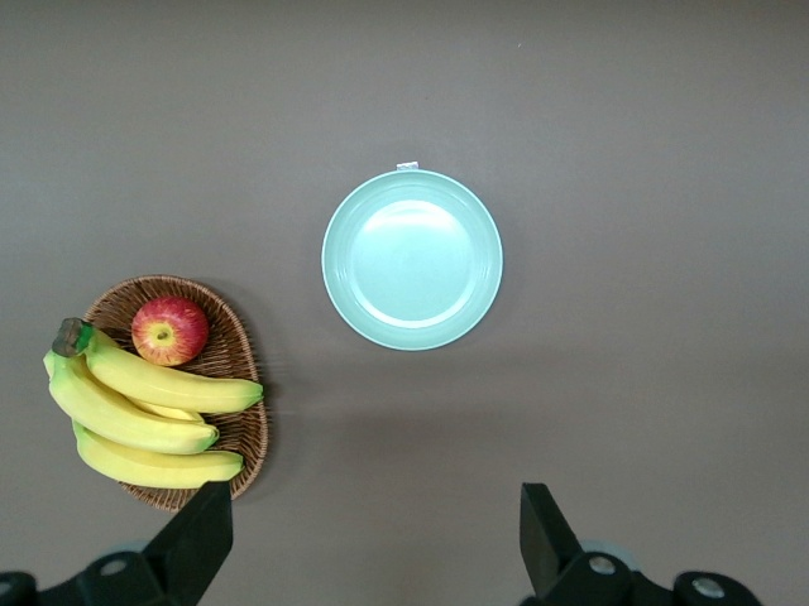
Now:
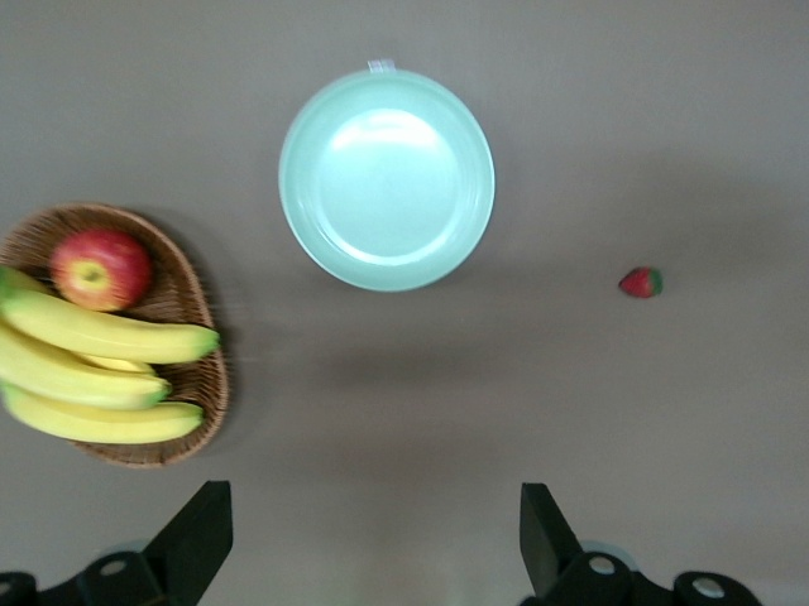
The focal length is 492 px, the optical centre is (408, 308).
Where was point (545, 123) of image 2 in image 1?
[543, 208]
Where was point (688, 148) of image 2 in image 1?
[667, 227]
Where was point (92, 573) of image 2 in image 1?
on the gripper
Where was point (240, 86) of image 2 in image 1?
[292, 182]
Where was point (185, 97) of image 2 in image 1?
[246, 191]
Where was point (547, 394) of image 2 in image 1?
[558, 447]
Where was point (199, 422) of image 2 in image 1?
[239, 469]
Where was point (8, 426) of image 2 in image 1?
[69, 473]
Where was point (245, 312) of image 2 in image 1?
[286, 370]
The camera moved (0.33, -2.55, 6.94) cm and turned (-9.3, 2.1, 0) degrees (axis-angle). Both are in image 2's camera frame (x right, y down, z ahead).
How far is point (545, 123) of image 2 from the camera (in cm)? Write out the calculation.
Match in image 1: (543, 208)
Lens distortion: small
Corrected for the turn = (543, 208) rotated by (9.3, -2.1, 0) degrees = (530, 123)
Shift in x = 530 - 545 = -15 px
Pixels from centre = 530 - 408 = 122 px
Depth = (focal length * move right - pixels from centre * move ahead) / shift = (492 * 0.33 - 122 * 6.94) / (-15) = (162.36 - 846.68) / (-15) = -684.32 / (-15) = 45.6 cm
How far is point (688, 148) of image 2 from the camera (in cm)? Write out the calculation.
Match in image 1: (667, 227)
Lens distortion: small
Corrected for the turn = (667, 227) rotated by (9.3, -2.1, 0) degrees = (654, 144)
Shift in x = 654 - 688 = -34 px
Pixels from centre = 654 - 408 = 246 px
Depth = (focal length * move right - pixels from centre * move ahead) / shift = (492 * 0.33 - 246 * 6.94) / (-34) = (162.36 - 1707.24) / (-34) = -1544.88 / (-34) = 45.4 cm
